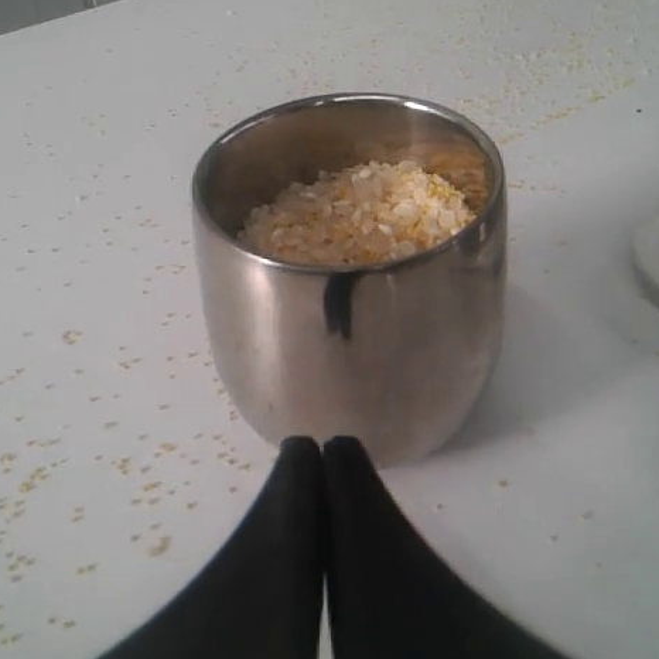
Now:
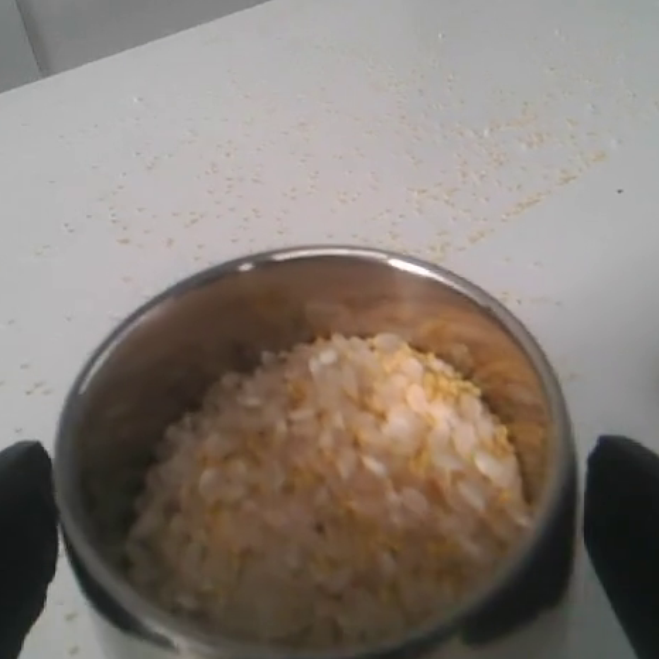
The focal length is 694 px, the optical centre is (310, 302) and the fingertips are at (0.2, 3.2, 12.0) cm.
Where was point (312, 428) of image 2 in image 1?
[348, 210]
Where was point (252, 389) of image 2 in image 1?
[311, 189]
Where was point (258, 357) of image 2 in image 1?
[316, 174]
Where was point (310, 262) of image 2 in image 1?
[356, 105]
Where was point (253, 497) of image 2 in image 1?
[306, 244]
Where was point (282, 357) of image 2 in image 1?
[333, 176]
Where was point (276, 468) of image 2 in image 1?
[322, 230]
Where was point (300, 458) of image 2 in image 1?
[338, 226]
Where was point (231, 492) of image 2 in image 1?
[292, 241]
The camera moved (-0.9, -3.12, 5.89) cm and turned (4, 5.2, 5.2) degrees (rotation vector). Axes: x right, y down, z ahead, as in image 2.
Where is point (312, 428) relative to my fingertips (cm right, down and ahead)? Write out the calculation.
In image 1: (348, 210)
Lens distortion: small
With the camera's turn undone = (348, 210) rotated by (-4, -5.2, -5.2) degrees = (279, 259)
Shift in y = 259 - 428 = -169 px
Pixels from centre = 259 - 302 = -43 px
Depth = (focal length * move down - pixels from centre * move ahead) / shift = (694 * (-3.12) - (-43) * 5.89) / (-169) = (-2165.28 - (-253.27)) / (-169) = -1912.01 / (-169) = 11.3 cm
Right of the camera = (x - centre x) * depth / focal length = (312 - 310) * 11.3 / 694 = 0.0 cm
Down from the camera = (y - centre y) * depth / focal length = (428 - 302) * 11.3 / 694 = 2.1 cm
From the fingertips = (right, down, depth) - fingertips = (0.0, 2.1, 11.3) - (0.2, 3.2, 12.0) = (-0.2, -1.1, -0.7) cm
Between the fingers? maybe
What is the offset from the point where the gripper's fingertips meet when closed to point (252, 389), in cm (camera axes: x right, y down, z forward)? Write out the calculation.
In image 1: (311, 189)
Lens distortion: small
With the camera's turn undone = (311, 189) rotated by (-4, -5.2, -5.2) degrees = (240, 241)
Shift in y = 241 - 389 = -148 px
Pixels from centre = 241 - 302 = -61 px
Depth = (focal length * move down - pixels from centre * move ahead) / shift = (694 * (-3.12) - (-61) * 5.89) / (-148) = (-2165.28 - (-359.29)) / (-148) = -1805.99 / (-148) = 12.2 cm
Right of the camera = (x - centre x) * depth / focal length = (252 - 310) * 12.2 / 694 = -1.0 cm
Down from the camera = (y - centre y) * depth / focal length = (389 - 302) * 12.2 / 694 = 1.5 cm
From the fingertips = (right, down, depth) - fingertips = (-1.0, 1.5, 12.2) - (0.2, 3.2, 12.0) = (-1.2, -1.7, 0.2) cm
Between the fingers? maybe
